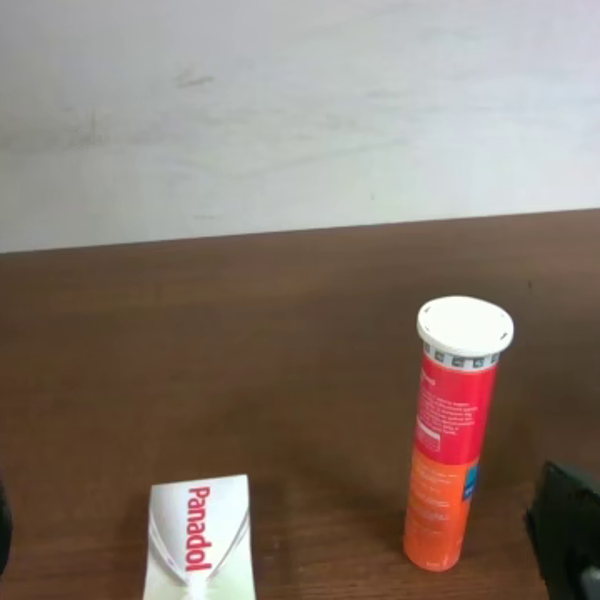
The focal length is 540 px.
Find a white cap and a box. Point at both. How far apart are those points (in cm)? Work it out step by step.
White cap: at (464, 325), depth ~ 20.0 cm
Box: at (197, 509), depth ~ 26.2 cm
Gap across the image ~ 14.1 cm
Depth gap = 26.2 - 20.0 = 6.2 cm
Distance = sqrt(gap across the image**2 + depth gap**2) = sqrt(14.1**2 + 6.2**2) = 15.4 cm
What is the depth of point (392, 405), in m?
0.36
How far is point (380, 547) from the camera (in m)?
0.27
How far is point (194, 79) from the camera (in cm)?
54.2
